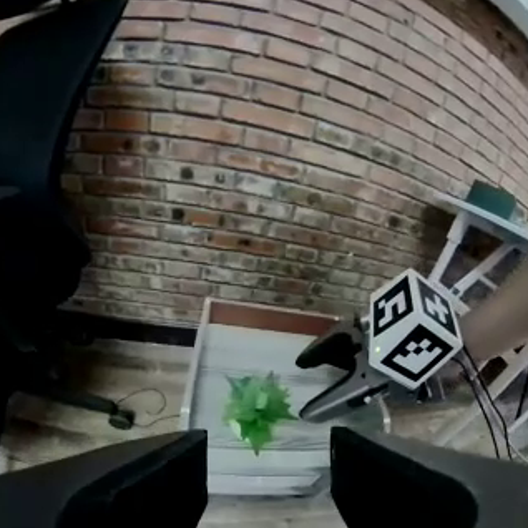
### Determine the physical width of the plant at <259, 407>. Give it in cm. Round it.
Approximately 9 cm.

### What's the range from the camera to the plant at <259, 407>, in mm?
Approximately 322 mm.

